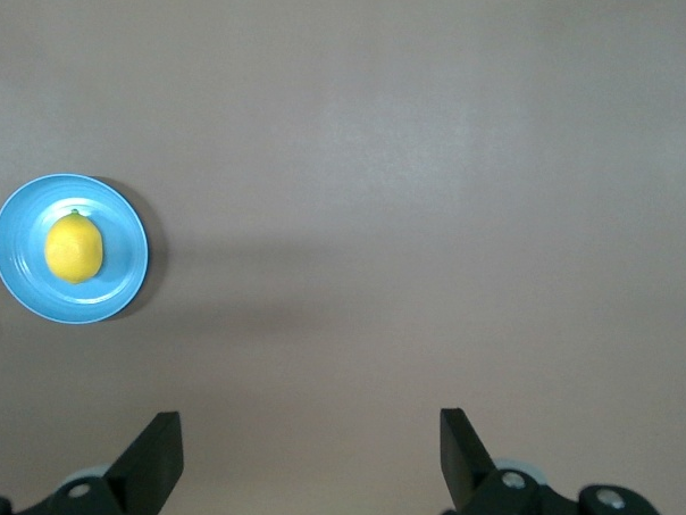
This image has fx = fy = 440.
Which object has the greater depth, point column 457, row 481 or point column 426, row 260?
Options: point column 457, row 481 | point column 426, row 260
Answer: point column 426, row 260
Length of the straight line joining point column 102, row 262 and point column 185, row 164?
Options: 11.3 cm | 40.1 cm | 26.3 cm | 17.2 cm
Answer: 17.2 cm
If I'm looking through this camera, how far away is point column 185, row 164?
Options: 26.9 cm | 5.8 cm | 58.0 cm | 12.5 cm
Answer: 58.0 cm
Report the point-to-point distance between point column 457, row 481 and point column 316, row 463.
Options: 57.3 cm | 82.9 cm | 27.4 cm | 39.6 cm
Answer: 57.3 cm
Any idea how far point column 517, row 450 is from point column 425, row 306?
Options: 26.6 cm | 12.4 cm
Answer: 26.6 cm
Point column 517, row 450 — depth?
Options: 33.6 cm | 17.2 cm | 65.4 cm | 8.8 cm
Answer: 65.4 cm
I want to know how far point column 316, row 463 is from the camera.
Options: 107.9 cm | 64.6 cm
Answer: 64.6 cm
